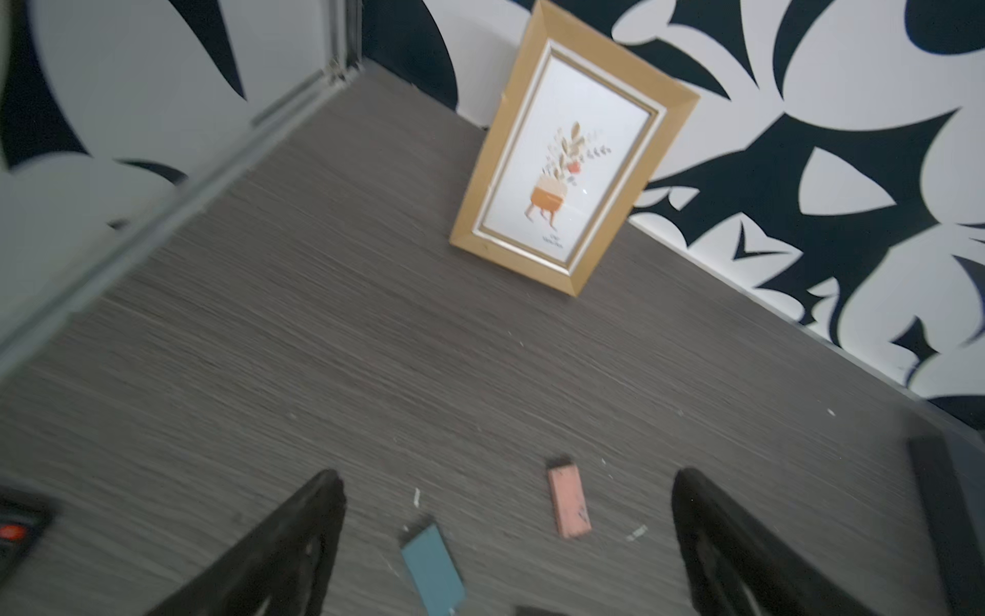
If you compare the blue eraser @ (426, 553) and the salmon eraser @ (562, 476), the one nearest the gripper jaws is the blue eraser.
